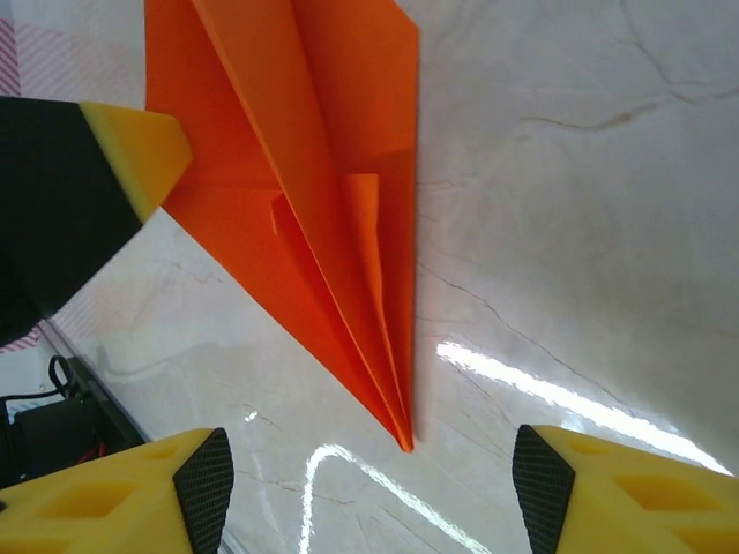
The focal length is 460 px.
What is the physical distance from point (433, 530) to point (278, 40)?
0.170m

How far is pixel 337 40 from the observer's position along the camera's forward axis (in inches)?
6.04

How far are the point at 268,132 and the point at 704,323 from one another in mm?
111

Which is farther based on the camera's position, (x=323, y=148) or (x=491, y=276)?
(x=323, y=148)

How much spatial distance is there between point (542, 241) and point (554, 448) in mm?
57

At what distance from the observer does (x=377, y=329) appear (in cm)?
14.7

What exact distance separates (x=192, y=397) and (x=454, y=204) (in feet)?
0.744

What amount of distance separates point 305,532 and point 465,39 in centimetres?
21.4

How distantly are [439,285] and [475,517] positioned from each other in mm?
75

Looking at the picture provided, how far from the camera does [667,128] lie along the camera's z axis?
0.095 metres

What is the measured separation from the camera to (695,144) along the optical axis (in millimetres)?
92

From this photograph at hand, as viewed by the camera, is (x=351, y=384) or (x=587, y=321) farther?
(x=351, y=384)

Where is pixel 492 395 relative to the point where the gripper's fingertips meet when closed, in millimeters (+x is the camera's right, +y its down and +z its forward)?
(36, -1, 40)

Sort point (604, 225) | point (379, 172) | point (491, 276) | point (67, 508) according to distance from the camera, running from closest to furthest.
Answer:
point (67, 508) → point (604, 225) → point (491, 276) → point (379, 172)

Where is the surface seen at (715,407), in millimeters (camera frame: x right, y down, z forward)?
(74, 27, 95)

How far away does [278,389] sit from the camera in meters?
0.215

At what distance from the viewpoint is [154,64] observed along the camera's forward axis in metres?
0.147

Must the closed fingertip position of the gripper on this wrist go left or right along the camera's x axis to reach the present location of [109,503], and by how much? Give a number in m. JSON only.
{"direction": "left", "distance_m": 0.042}

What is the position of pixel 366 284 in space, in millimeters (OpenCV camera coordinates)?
(1, 2, 146)

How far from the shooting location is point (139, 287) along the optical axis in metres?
0.331

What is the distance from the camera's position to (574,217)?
0.362 feet

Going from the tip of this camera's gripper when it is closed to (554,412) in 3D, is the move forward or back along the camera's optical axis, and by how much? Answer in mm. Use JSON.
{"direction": "forward", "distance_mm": 27}

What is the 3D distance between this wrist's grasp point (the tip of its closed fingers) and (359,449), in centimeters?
9.2

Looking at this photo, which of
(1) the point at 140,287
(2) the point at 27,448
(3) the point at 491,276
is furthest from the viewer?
(2) the point at 27,448

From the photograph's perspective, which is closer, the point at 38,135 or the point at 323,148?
the point at 38,135

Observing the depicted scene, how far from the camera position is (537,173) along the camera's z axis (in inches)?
4.54

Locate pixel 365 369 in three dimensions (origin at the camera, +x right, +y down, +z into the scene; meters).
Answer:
(0.000, 0.031, 0.154)
